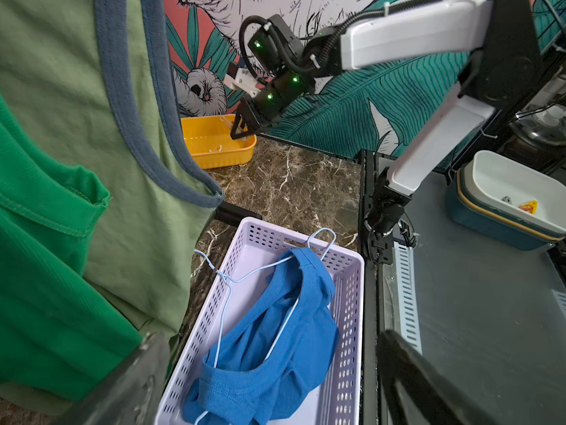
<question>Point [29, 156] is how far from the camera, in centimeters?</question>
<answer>Approx. 12.0cm</answer>
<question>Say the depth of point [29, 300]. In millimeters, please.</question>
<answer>Approx. 183mm</answer>
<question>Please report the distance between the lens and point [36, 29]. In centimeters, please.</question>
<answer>Approx. 12.6cm</answer>
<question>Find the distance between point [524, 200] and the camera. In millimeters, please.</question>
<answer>Approx. 692mm</answer>
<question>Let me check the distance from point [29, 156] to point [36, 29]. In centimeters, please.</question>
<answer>Approx. 7.1cm</answer>
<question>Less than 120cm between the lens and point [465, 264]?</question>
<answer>Yep</answer>
